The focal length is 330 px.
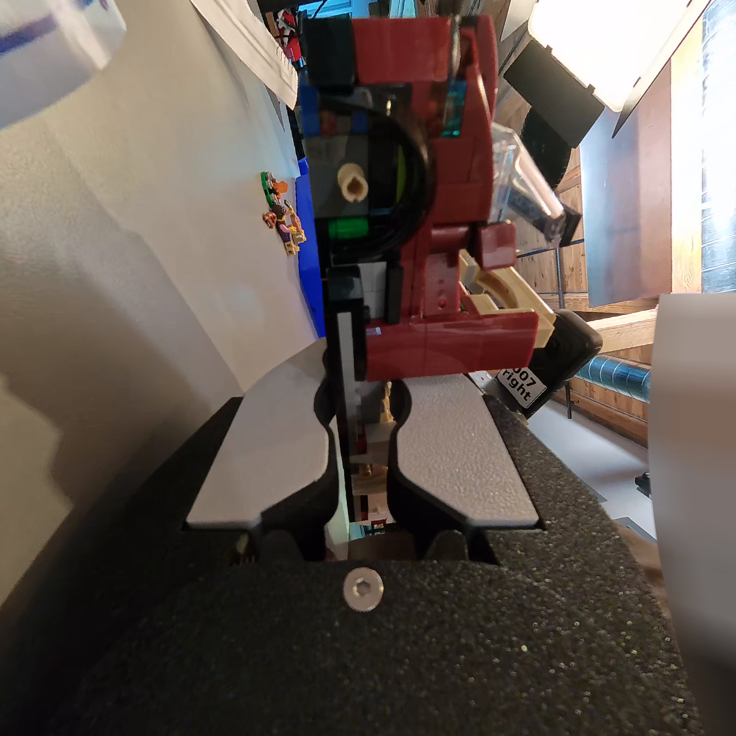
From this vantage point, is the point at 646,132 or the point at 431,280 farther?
the point at 646,132

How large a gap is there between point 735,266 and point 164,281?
7.503 ft

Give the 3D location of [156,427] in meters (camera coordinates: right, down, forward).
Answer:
(-0.062, 0.018, 0.097)

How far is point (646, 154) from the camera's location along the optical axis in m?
2.011

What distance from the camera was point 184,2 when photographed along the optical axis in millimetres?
186

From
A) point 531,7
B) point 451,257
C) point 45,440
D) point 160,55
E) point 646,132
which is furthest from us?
point 646,132

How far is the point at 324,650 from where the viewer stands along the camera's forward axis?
0.144ft

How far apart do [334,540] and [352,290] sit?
305mm

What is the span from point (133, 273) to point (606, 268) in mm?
2628

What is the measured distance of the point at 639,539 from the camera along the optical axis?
342 mm

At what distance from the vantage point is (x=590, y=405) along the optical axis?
3639 millimetres

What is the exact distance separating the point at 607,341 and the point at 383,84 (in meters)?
2.352

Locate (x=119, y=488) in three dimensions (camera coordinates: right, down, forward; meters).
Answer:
(-0.060, 0.029, 0.080)

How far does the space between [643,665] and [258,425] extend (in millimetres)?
80

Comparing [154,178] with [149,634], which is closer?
[149,634]

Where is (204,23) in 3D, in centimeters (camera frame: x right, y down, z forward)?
(-10.9, -22.9, 21.6)

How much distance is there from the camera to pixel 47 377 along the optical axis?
67mm

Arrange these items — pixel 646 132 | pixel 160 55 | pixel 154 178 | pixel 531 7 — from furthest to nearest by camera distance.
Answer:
pixel 646 132 > pixel 531 7 > pixel 160 55 > pixel 154 178

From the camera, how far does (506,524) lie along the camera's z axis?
63 mm

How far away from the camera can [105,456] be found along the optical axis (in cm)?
7.7

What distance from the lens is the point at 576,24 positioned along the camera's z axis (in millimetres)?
569

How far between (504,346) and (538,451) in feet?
0.095

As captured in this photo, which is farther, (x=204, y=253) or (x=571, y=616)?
(x=204, y=253)
